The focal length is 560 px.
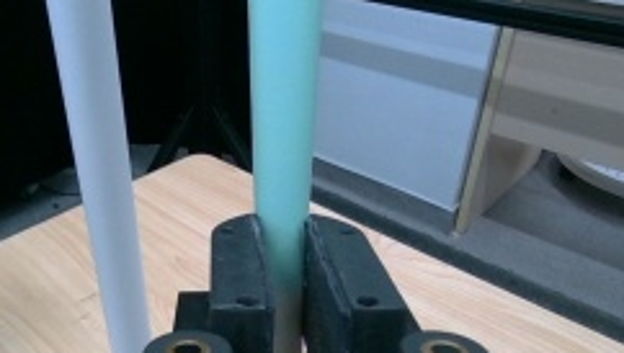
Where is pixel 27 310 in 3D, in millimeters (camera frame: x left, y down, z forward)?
(263, 123, 480)

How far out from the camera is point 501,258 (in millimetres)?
1591

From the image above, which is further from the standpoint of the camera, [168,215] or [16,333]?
[168,215]

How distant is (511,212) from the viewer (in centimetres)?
179.4

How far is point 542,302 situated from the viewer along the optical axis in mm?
1437

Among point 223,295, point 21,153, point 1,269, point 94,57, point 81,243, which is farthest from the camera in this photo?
point 21,153

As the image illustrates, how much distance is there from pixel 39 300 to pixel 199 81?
1162 mm

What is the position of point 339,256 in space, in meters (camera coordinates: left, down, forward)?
(-0.004, 0.013, 0.090)

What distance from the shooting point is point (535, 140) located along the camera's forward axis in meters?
1.485

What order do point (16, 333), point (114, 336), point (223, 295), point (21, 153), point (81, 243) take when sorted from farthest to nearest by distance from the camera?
point (21, 153), point (81, 243), point (16, 333), point (114, 336), point (223, 295)

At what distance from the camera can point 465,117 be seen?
1547 millimetres

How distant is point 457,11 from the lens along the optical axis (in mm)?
1153

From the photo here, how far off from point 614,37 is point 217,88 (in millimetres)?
987

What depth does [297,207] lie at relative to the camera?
9.7 centimetres

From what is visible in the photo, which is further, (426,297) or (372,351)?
(426,297)

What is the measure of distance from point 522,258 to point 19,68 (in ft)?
4.868

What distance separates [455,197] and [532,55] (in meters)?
0.427

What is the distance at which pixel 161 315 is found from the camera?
48.8cm

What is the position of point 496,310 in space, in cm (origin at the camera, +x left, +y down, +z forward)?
(-16.6, 12.3, 52.8)

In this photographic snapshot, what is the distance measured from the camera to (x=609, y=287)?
151.2 centimetres

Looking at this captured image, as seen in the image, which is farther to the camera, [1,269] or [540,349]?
[1,269]

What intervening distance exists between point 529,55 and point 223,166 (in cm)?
95.8

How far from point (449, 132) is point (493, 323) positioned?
112.2 centimetres
